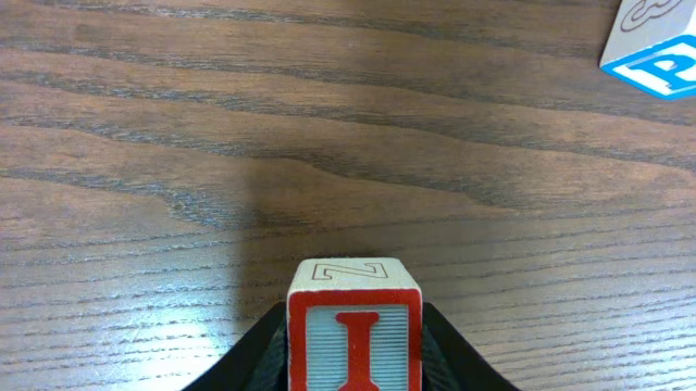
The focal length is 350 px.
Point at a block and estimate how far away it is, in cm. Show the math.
Location: (353, 294)
Edge pixels: (288, 324), (421, 324)
Apparent size = 421 - 288 = 133 px
Physical size ≈ 3.0 cm
Distance = focal length × physical size / apparent size = 350 × 3.0 / 133 = 7.9 cm
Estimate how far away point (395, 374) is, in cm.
8.0
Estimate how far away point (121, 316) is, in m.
0.10
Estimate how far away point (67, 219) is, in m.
0.10
